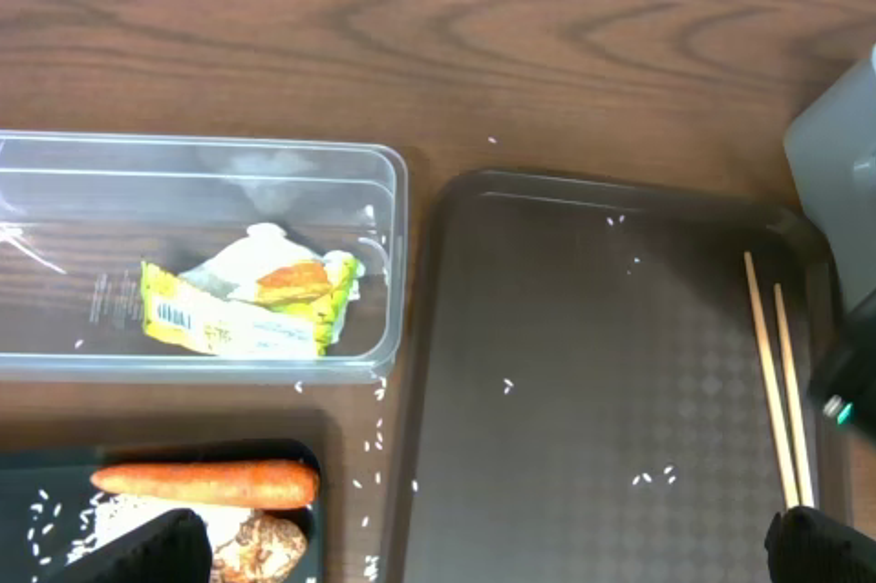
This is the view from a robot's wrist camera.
How far past the fingertips, in the pointing direction, is the black tray seen at (555, 558)? Report lengths in mm. Leave out the unit.
204

Fingertips to the carrot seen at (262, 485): how far? Report lengths in mm. Leave out the unit.
297

In this wrist-cam shot, should you move up or down to point straight at the black tray seen at (555, 558)?
down

